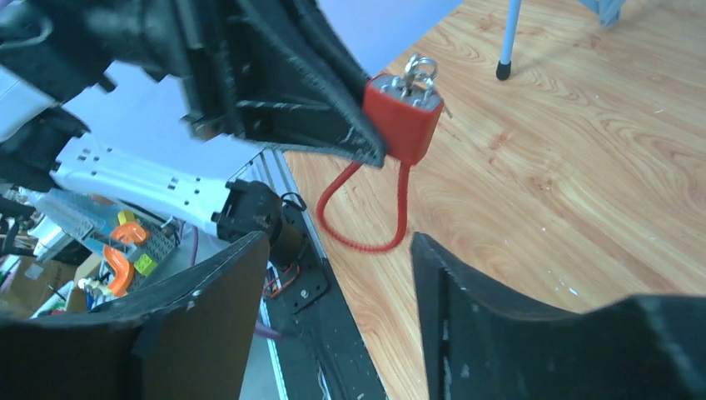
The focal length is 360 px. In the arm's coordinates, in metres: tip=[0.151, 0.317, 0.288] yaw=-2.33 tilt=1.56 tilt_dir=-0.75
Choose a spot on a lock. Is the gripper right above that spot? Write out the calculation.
Lock: at (402, 121)
Where the gripper would land: (495, 376)
Offset right in the image: about 0.039 m (as if seen from straight overhead; perspective puts the point's pixel left of the landing spot)
Offset up in the image: about 0.044 m
Image right, in the arm's axes = (cos(yaw), sin(yaw)) = (cos(-2.33), sin(-2.33)) = (-0.688, -0.725)
Image up, in the arm's axes = (-sin(yaw), cos(yaw)) = (0.725, -0.688)
Move = offset right * image right + offset up * image up = 0.039 * (-0.688, -0.725) + 0.044 * (0.725, -0.688) = (0.005, -0.059) m
New position = tip + move = (0.151, 0.317) + (0.005, -0.059) = (0.156, 0.258) m
Length of the move = sqrt(0.005^2 + (-0.059)^2) = 0.059 m
Lined up (within 0.02 m)? 0.059 >= 0.02, so no
